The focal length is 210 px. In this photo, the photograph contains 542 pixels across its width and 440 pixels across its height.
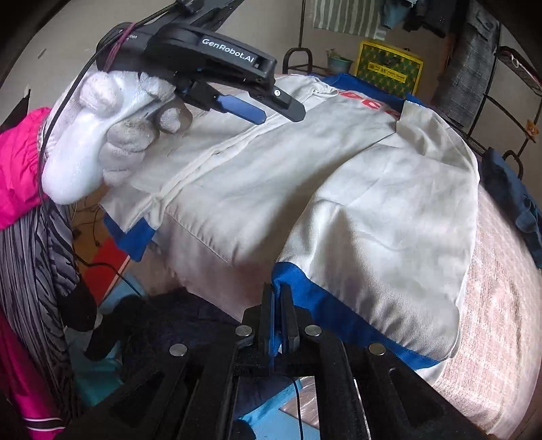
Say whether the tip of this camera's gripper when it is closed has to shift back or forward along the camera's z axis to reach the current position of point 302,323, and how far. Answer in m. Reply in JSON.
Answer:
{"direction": "back", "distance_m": 0.044}

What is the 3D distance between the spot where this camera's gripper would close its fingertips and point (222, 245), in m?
0.07

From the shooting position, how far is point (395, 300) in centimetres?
11.6

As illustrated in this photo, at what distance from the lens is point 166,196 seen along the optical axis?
0.20 m

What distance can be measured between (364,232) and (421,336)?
0.09 metres

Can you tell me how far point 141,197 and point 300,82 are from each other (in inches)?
15.01

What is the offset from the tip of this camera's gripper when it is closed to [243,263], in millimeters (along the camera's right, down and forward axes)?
(-25, -13, 38)

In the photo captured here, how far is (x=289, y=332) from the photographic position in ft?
0.24

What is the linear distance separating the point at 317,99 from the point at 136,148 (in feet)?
1.14

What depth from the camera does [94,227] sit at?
1.965ft

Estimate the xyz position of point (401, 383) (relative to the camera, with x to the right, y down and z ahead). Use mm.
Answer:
(42, 49, 46)

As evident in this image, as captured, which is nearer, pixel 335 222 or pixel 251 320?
pixel 251 320

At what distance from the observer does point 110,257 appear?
1.744 ft

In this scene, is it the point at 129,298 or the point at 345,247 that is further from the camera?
the point at 129,298

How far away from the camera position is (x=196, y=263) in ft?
0.63

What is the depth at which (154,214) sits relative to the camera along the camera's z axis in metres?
0.20

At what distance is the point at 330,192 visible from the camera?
6.97 inches

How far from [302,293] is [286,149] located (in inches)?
7.41

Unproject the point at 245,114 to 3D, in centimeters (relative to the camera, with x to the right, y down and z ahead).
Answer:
(-3.0, -12.8, 19.7)

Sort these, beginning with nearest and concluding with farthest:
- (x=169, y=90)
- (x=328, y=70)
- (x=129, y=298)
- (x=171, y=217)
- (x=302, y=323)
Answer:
(x=302, y=323) → (x=169, y=90) → (x=171, y=217) → (x=129, y=298) → (x=328, y=70)

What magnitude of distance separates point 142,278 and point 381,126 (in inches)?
26.49

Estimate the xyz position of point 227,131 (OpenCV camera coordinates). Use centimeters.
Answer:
(-6.3, -14.1, 25.6)

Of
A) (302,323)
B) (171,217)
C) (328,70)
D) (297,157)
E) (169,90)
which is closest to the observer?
(302,323)

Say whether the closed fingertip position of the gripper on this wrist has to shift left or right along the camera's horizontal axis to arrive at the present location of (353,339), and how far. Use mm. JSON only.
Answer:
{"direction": "right", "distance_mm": 51}

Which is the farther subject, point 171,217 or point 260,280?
point 171,217

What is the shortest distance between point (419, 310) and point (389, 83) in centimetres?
112.6

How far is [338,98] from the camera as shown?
377mm
